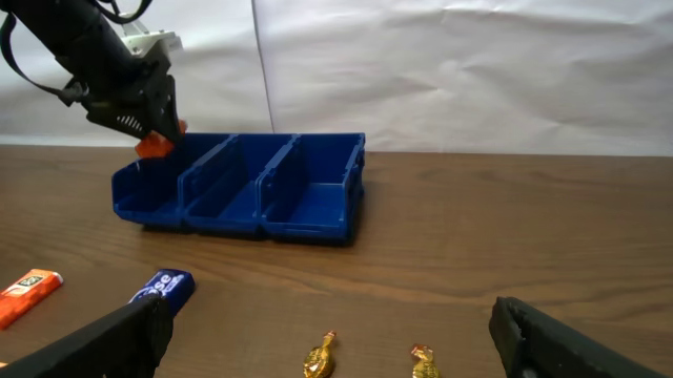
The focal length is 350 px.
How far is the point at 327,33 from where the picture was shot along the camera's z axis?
0.52 meters

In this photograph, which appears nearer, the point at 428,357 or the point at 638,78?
the point at 428,357

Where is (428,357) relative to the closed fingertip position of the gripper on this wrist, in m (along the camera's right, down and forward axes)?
(0.071, 0.094, 0.159)

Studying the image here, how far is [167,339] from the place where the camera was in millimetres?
97

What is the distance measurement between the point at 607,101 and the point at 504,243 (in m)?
0.31

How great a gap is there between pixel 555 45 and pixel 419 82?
0.621ft

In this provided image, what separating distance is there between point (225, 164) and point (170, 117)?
0.305 ft

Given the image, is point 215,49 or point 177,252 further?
point 215,49

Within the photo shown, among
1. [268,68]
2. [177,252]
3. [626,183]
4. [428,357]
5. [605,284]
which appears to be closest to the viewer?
[428,357]

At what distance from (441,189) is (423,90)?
0.16 meters

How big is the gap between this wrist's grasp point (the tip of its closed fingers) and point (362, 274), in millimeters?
258

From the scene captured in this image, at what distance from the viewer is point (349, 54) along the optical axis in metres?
0.53

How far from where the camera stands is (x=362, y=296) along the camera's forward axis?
0.32m

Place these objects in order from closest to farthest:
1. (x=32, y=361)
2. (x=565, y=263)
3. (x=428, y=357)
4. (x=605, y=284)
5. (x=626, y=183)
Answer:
(x=32, y=361)
(x=428, y=357)
(x=605, y=284)
(x=565, y=263)
(x=626, y=183)

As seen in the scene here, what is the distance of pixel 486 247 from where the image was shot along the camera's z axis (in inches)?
14.67

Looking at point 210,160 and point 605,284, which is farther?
point 210,160

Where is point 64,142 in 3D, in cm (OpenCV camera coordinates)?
(-61.9, -11.5, 78.3)

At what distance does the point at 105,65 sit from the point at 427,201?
0.39 metres

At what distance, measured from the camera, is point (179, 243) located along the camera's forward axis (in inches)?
16.62

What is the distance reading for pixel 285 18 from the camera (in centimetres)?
52.4

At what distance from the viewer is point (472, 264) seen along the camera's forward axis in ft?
1.15

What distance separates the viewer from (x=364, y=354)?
10.68 inches

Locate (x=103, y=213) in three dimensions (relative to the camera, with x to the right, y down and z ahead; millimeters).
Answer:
(-337, 31, 499)

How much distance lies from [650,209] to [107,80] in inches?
24.52

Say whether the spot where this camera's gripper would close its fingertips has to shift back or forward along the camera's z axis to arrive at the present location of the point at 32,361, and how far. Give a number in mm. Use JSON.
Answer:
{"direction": "back", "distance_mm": 40}

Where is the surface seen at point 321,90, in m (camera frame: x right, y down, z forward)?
(-0.022, -0.167, 0.565)

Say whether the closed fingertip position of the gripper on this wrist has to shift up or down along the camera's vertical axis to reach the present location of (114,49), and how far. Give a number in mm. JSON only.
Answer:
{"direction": "up", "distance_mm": 170}
